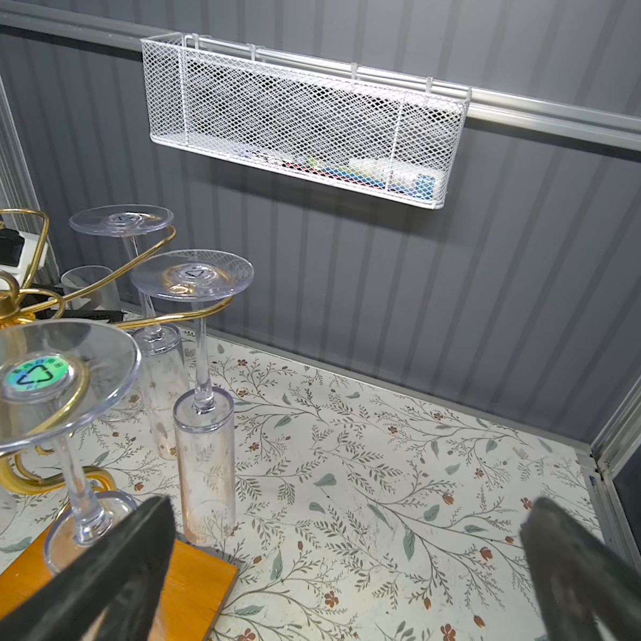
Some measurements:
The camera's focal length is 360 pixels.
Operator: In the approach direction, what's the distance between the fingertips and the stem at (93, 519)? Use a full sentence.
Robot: Along where the gripper points, the separation between its tips and the stem at (93, 519) is 6.4 cm.
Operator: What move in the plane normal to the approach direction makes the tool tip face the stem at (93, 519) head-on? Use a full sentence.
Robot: To center the stem at (93, 519) on the tool axis, the gripper moves 13.5 cm to the left and 9.0 cm down.
